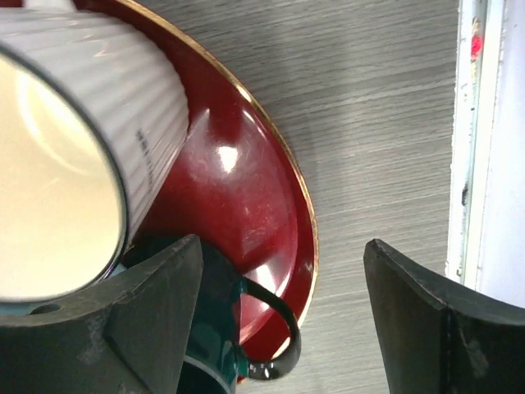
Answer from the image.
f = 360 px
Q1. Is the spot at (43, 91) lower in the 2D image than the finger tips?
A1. no

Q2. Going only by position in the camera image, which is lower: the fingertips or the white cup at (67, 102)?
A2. the fingertips

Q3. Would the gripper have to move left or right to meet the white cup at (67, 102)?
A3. left

